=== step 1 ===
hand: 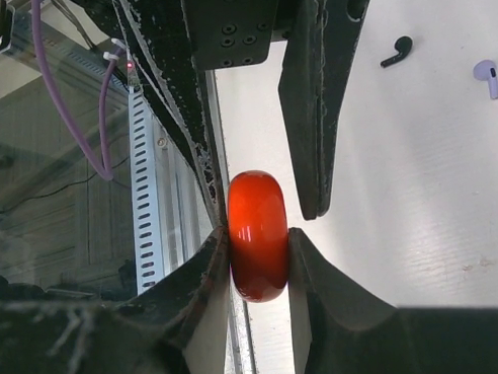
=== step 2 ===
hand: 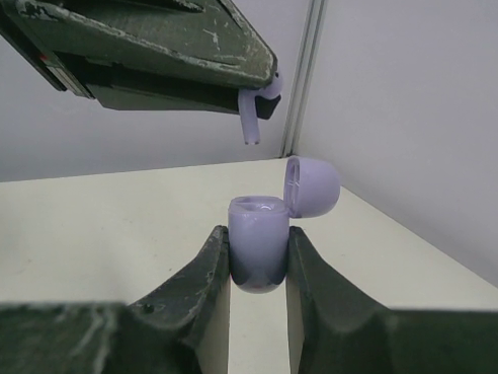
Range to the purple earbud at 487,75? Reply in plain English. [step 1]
It's about 301 mm away.
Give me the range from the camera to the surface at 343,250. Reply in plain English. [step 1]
About 335 mm.
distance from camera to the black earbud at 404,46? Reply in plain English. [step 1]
Roughly 338 mm from the viewpoint.
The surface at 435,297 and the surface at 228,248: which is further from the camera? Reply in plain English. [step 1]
I think the surface at 435,297.
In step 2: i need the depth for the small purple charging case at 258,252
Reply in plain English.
Maybe 120 mm.
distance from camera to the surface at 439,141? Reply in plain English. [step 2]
That's 649 mm.
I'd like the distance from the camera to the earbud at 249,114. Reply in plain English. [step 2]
Approximately 143 mm.
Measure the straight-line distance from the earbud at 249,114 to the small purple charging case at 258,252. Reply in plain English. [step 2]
It's about 51 mm.
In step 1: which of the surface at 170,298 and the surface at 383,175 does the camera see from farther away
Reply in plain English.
The surface at 383,175, by depth.
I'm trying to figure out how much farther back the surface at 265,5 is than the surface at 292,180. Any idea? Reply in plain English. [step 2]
669 mm behind.
